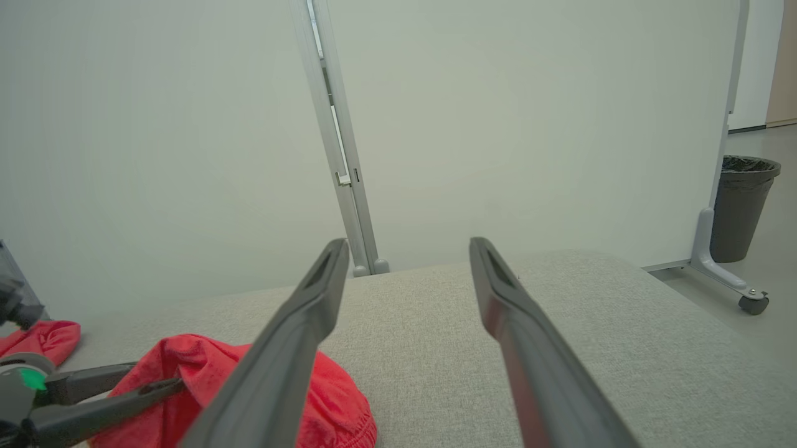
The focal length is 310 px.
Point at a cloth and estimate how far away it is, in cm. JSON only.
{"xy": [339, 404], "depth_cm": 21.3}
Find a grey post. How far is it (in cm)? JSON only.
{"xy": [335, 156], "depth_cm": 71.9}
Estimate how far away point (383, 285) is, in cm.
45.8
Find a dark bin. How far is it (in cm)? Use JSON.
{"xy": [745, 205], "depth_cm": 77.0}
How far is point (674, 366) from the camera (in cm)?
25.1
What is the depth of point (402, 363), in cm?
30.1
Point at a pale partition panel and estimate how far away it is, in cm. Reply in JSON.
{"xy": [497, 125], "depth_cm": 70.5}
